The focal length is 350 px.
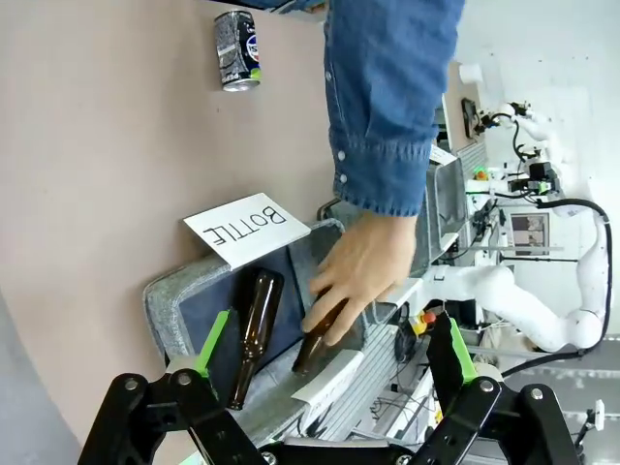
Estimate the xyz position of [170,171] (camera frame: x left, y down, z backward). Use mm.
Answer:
(167, -79, -395)

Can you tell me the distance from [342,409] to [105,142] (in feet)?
3.044

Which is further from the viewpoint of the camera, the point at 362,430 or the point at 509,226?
the point at 509,226

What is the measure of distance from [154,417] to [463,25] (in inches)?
148.80

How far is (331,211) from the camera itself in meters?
0.609

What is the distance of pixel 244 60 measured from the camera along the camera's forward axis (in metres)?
0.419

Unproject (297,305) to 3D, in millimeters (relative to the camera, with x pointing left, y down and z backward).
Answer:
(20, 112, -572)

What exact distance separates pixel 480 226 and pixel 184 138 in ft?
7.501

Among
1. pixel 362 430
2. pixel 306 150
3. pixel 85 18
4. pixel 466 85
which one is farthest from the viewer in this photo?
pixel 466 85

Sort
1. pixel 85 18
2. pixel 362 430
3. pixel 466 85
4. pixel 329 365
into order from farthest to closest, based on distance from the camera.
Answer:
pixel 466 85, pixel 362 430, pixel 329 365, pixel 85 18

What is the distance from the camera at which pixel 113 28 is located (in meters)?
0.314

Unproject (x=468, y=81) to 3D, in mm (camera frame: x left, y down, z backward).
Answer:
(-1109, -1092, -2128)

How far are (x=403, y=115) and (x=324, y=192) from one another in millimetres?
359

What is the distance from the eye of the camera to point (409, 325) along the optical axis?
1256 millimetres

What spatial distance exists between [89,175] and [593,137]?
370.2cm

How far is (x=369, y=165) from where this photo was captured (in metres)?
0.309

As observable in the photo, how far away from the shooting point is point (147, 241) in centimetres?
37.4

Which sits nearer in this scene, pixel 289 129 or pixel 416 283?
pixel 289 129

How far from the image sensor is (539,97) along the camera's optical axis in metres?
2.659

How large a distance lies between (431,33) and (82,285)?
40.9 centimetres

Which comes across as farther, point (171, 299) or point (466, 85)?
point (466, 85)

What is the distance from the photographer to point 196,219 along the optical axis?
0.405 m

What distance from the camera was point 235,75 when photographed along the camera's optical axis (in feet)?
1.350
